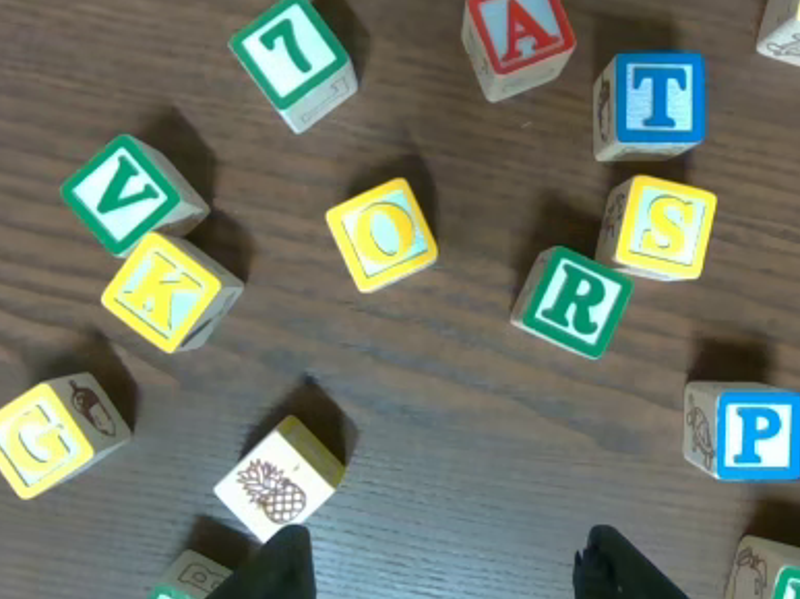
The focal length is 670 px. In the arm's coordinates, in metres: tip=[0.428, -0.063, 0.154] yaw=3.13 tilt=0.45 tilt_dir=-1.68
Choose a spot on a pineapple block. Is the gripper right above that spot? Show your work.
Pineapple block: pixel (282, 482)
Spot straight below the gripper: (418, 412)
Error right in the image ≈ -0.046 m
Error up in the image ≈ -0.020 m
Image right, in the arm's axes = (cos(yaw), sin(yaw)) = (cos(3.13), sin(3.13)) = (-1.000, 0.012)
Image up, in the arm's axes = (-sin(yaw), cos(yaw)) = (-0.012, -1.000)
Move = error right * image right + error up * image up = -0.046 * (-1.000, 0.012) + (-0.020) * (-0.012, -1.000) = (0.046, 0.019) m
Goal = tip + move = (0.428, -0.063) + (0.046, 0.019) = (0.474, -0.044) m
Distance to move = sqrt(0.046^2 + 0.019^2) = 0.050 m
Lined up (within 0.02 m)? 0.050 >= 0.02, so no
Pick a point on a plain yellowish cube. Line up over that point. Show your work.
Plain yellowish cube: pixel (56, 428)
Spot straight below the gripper: (418, 412)
Error right in the image ≈ -0.120 m
Error up in the image ≈ -0.002 m
Image right, in the arm's axes = (cos(yaw), sin(yaw)) = (cos(3.13), sin(3.13)) = (-1.000, 0.012)
Image up, in the arm's axes = (-sin(yaw), cos(yaw)) = (-0.012, -1.000)
Move = error right * image right + error up * image up = -0.120 * (-1.000, 0.012) + (-0.002) * (-0.012, -1.000) = (0.120, 0.001) m
Goal = tip + move = (0.428, -0.063) + (0.120, 0.001) = (0.548, -0.062) m
Distance to move = sqrt(0.120^2 + 0.001^2) = 0.120 m
Lined up before the move (within 0.02 m)? 0.120 >= 0.02, so no
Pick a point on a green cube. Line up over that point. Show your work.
Green cube: pixel (575, 292)
Spot straight below the gripper: (418, 412)
Error right in the image ≈ 0.051 m
Error up in the image ≈ 0.045 m
Image right, in the arm's axes = (cos(yaw), sin(yaw)) = (cos(3.13), sin(3.13)) = (-1.000, 0.012)
Image up, in the arm's axes = (-sin(yaw), cos(yaw)) = (-0.012, -1.000)
Move = error right * image right + error up * image up = 0.051 * (-1.000, 0.012) + 0.045 * (-0.012, -1.000) = (-0.052, -0.044) m
Goal = tip + move = (0.428, -0.063) + (-0.052, -0.044) = (0.376, -0.107) m
Distance to move = sqrt((-0.052)^2 + (-0.044)^2) = 0.068 m
Lined up before the move (within 0.02 m)? 0.068 >= 0.02, so no
